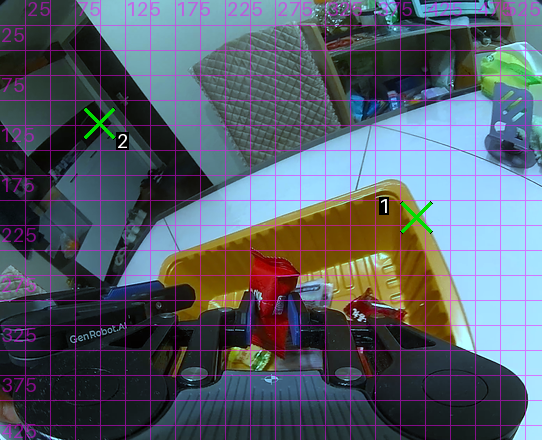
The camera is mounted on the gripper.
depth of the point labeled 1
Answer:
The depth is 181 millimeters.
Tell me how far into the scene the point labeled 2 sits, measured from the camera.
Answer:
2295 millimeters.
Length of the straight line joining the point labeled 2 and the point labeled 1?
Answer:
My estimate is 3102 millimeters.
